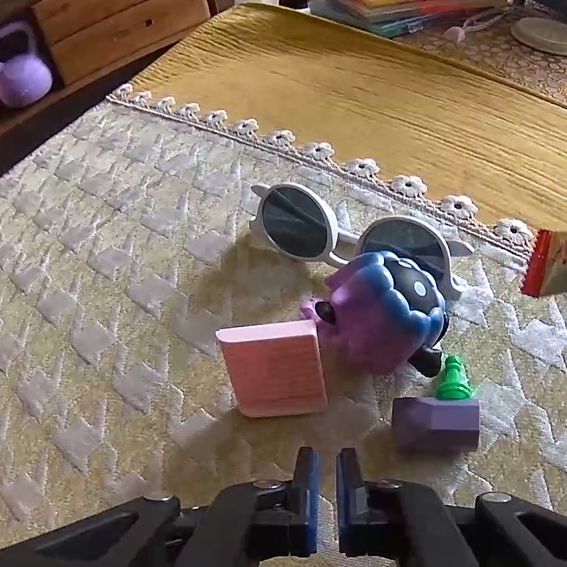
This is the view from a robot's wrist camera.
Question: To reach the small purple block at column 424, row 424, which vertical direction in the picture must the red foil packet travel?
Answer: Down.

Question: Going by the image alone, is the red foil packet on the right or the left of the small purple block at column 424, row 424?
Answer: Right.

Question: Is the small purple block at column 424, row 424 more than 9.8 millimetres wide?
Answer: Yes.

